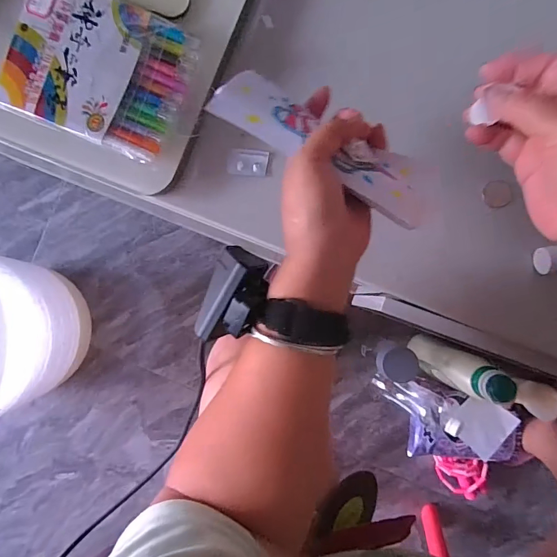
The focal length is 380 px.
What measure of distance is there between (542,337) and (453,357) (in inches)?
9.26

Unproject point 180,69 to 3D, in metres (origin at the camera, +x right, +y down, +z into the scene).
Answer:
(-0.084, -0.180, 0.330)

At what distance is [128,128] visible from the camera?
0.328m

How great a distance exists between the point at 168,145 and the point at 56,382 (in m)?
0.517

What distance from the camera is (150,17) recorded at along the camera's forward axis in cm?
32.4

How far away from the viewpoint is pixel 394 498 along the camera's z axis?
712 millimetres

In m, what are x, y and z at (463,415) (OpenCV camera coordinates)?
(0.318, 0.235, 0.657)

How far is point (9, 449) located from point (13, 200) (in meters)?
0.488

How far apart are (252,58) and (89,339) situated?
607 millimetres

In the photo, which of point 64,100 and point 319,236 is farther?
point 64,100

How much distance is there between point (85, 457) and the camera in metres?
0.738

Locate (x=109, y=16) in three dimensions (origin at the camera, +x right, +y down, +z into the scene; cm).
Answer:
(-14.4, -22.4, 32.7)

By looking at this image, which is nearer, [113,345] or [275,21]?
[275,21]

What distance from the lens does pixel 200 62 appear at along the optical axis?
13.07 inches

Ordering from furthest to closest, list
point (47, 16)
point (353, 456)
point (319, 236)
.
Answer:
point (353, 456)
point (47, 16)
point (319, 236)

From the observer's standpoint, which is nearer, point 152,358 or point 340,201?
point 340,201

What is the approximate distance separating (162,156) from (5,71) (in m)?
0.153

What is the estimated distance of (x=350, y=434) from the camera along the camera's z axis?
28.27 inches

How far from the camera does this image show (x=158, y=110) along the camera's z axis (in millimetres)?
331

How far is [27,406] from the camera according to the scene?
28.52 inches

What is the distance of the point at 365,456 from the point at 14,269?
0.671 metres

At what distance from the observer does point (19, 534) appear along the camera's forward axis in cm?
73.5

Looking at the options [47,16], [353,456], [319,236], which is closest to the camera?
[319,236]
